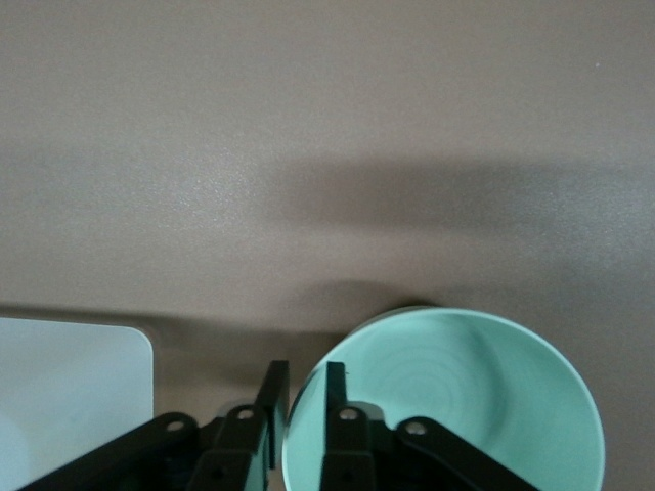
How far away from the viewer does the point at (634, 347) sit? approximately 18.6 centimeters
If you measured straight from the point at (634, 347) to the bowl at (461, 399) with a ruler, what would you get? approximately 8.5 centimeters
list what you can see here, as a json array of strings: ["mint green bowl", "white flat object with a rounded corner", "black gripper", "grey-beige surface"]
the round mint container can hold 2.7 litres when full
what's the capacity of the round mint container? it holds 2.7 litres.
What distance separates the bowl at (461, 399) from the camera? approximately 19.0 centimeters
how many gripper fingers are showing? two fingers
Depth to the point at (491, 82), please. approximately 17.4 centimeters
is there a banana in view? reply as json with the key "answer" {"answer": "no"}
